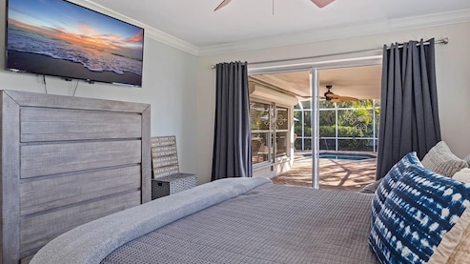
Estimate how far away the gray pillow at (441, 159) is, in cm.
160.8
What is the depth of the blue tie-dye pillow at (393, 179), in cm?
133.0
